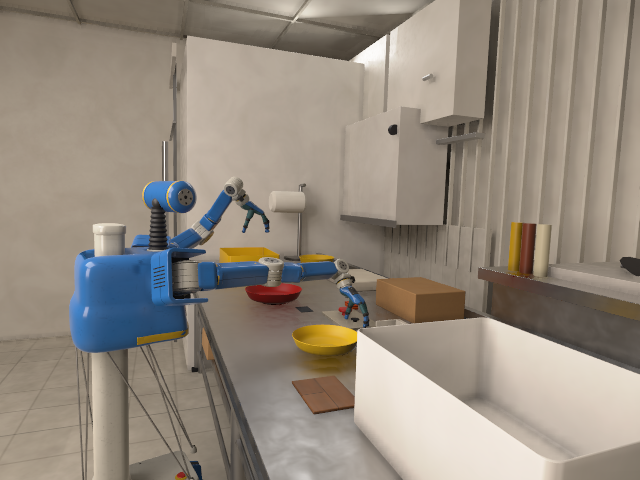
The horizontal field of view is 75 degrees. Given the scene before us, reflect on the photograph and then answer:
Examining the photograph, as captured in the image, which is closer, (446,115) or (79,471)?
(79,471)

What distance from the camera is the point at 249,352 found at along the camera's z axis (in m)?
1.39

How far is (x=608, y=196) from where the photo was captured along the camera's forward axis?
2059mm

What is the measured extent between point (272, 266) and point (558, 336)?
1.05 m

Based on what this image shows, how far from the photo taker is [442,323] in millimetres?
1041

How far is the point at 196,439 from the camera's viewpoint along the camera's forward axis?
2.44 meters

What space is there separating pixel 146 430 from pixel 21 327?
2.34m

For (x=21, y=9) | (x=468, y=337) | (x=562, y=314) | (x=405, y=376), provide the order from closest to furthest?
(x=405, y=376) → (x=468, y=337) → (x=562, y=314) → (x=21, y=9)

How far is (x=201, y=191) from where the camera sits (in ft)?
10.82

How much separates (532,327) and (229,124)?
2614mm

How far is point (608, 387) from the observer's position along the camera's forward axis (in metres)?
0.79

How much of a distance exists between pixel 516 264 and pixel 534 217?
0.89 metres

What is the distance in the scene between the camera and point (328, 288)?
242.6 centimetres

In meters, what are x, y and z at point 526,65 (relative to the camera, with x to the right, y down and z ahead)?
(1.233, -1.042, 2.512)

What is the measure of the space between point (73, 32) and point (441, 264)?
3901 mm

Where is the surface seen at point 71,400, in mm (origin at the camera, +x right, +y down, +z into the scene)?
(-1688, 1090, 2857)

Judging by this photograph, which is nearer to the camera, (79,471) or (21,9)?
(79,471)

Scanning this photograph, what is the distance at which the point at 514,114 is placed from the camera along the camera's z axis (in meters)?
2.60

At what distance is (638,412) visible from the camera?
0.74 metres

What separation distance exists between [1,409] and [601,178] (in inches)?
148.70

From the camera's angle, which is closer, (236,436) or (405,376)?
(405,376)

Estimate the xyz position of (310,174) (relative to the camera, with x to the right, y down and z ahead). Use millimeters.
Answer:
(-81, -561, 3602)

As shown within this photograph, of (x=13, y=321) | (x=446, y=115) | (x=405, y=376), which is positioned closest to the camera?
(x=405, y=376)
